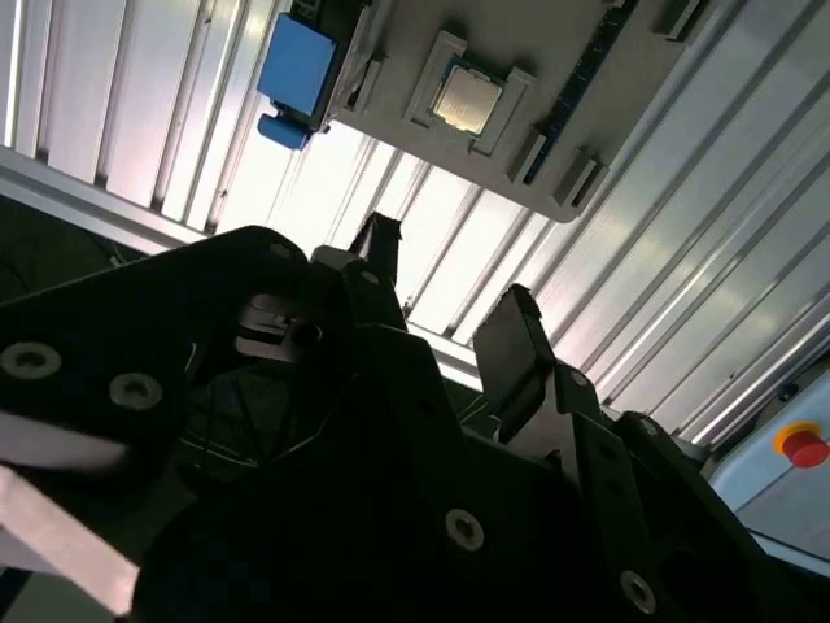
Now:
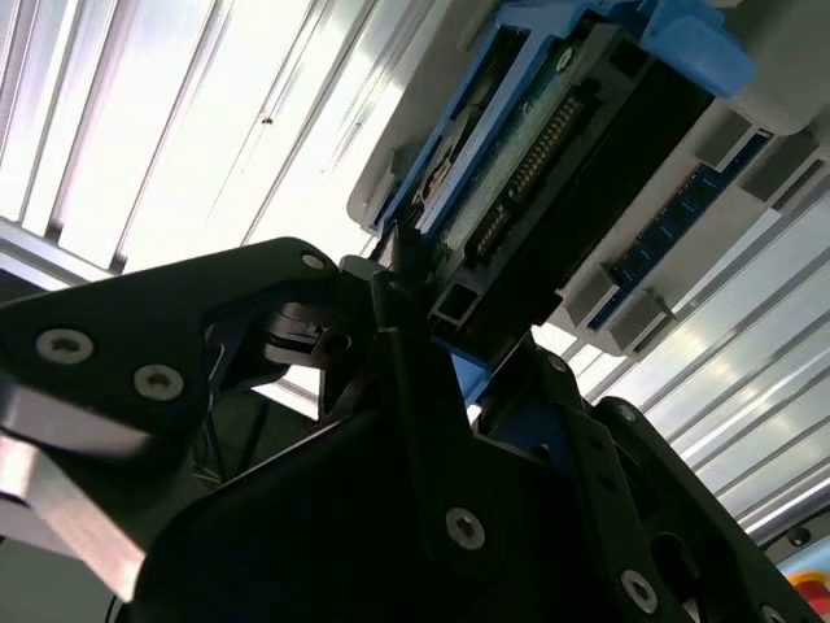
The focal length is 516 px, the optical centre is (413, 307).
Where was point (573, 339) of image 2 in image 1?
[519, 207]
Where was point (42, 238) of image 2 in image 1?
[33, 159]
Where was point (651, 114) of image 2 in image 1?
out of view
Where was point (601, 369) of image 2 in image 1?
[555, 241]
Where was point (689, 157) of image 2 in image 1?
[594, 4]
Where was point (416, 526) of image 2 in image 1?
on the gripper
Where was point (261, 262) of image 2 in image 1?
on the gripper
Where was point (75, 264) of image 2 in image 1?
[64, 182]
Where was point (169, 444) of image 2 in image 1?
on the gripper
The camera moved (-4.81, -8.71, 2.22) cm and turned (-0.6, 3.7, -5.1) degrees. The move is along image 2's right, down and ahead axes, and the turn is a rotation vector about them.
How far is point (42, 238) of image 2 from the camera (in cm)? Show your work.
Same point in image 1: (33, 159)
Lens distortion: small
Corrected for the turn = (33, 159) rotated by (0.6, -3.7, 5.1) degrees = (-6, 109)
Disparity in y = 109 - 238 = -129 px
Pixels from centre = 109 - 307 = -198 px
Depth = (focal length * move down - pixels from centre * move ahead) / disparity = (516 * (-8.71) - (-198) * 2.22) / (-129) = (-4494.36 - (-439.56)) / (-129) = -4054.8 / (-129) = 31.4 cm
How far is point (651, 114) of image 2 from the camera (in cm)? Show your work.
Same point in image 1: out of view, so can't triangulate
Depth ≈ 9.6 cm
